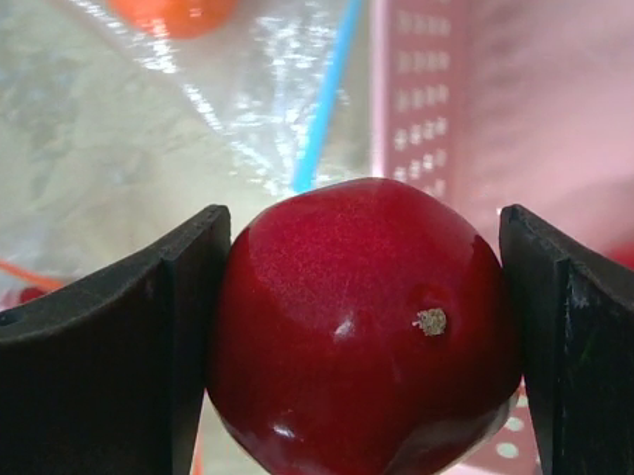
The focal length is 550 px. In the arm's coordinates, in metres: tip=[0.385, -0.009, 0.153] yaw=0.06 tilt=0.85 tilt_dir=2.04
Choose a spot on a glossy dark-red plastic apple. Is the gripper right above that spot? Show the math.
Glossy dark-red plastic apple: pixel (364, 328)
Spot straight below the gripper: (366, 217)
Error right in the picture ≈ 0.020 m
Error up in the picture ≈ -0.009 m
Picture right, in the arm's axes = (cos(yaw), sin(yaw)) = (cos(0.06), sin(0.06)) = (0.998, 0.060)
Picture up, in the arm's axes = (-sin(yaw), cos(yaw)) = (-0.060, 0.998)
Move = error right × picture right + error up × picture up = 0.020 × (0.998, 0.060) + (-0.009) × (-0.060, 0.998) = (0.021, -0.008) m
Target = tip + move = (0.385, -0.009) + (0.021, -0.008) = (0.406, -0.017) m
Length of the move = √(0.021² + (-0.008)²) = 0.022 m
Lined up (within 0.02 m)? 0.022 ≥ 0.02, so no
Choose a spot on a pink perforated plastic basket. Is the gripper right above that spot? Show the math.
Pink perforated plastic basket: pixel (586, 25)
Spot straight below the gripper: (366, 217)
Error right in the picture ≈ 0.046 m
Error up in the picture ≈ 0.061 m
Picture right, in the arm's axes = (cos(yaw), sin(yaw)) = (cos(0.06), sin(0.06)) = (0.998, 0.060)
Picture up, in the arm's axes = (-sin(yaw), cos(yaw)) = (-0.060, 0.998)
Move = error right × picture right + error up × picture up = 0.046 × (0.998, 0.060) + 0.061 × (-0.060, 0.998) = (0.042, 0.064) m
Target = tip + move = (0.385, -0.009) + (0.042, 0.064) = (0.427, 0.055) m
Length of the move = √(0.042² + 0.064²) = 0.077 m
Lined up (within 0.02 m)? 0.077 ≥ 0.02, so no
